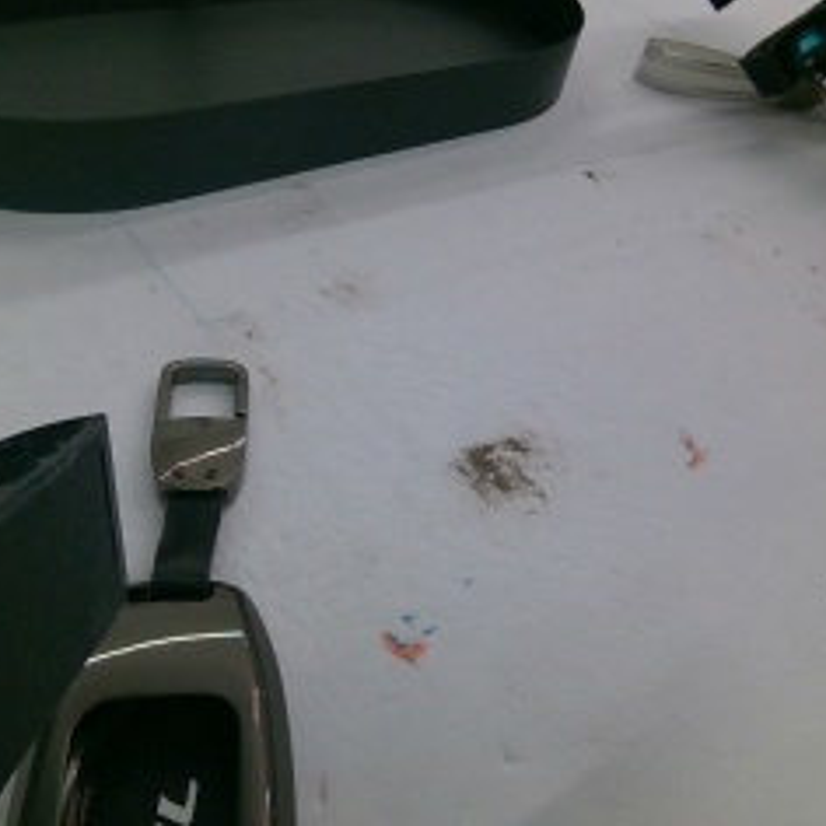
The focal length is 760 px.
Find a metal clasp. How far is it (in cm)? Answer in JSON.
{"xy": [197, 449], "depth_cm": 17.0}
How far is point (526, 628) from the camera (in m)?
0.16
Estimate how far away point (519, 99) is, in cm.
30.7
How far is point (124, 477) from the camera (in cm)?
17.2
